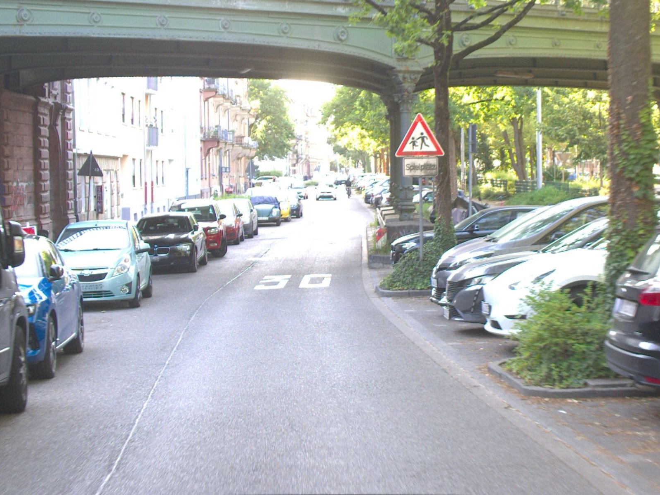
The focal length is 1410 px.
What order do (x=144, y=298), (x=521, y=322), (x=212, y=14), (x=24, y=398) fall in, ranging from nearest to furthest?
(x=24, y=398), (x=521, y=322), (x=144, y=298), (x=212, y=14)

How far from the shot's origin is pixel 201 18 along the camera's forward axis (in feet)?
103

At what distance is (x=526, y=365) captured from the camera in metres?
12.4

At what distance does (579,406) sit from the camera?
1107 centimetres

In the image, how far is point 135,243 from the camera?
25.9 metres

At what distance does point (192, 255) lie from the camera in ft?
111

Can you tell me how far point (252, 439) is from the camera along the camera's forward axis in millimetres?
9836

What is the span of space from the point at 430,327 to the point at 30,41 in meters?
17.7

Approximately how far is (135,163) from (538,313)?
4882 cm

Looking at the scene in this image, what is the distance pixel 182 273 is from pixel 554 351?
69.7ft

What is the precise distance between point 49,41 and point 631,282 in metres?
24.6

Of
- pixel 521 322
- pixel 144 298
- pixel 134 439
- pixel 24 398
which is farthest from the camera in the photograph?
pixel 144 298

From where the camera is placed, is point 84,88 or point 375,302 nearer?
point 375,302

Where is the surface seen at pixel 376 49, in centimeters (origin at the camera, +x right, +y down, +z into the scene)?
(113, -477, 3418)

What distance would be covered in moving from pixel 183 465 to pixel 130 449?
0.76m

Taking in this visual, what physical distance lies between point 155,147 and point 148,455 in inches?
2304

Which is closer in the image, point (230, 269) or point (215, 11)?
point (215, 11)

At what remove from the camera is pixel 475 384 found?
42.1 ft

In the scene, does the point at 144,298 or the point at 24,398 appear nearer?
the point at 24,398

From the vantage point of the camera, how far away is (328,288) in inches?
1041

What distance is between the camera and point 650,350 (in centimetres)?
980

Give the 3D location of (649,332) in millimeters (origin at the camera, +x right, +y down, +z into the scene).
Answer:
(2253, 596, 9961)

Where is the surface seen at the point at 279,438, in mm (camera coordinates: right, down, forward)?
(-357, 1326, 9886)
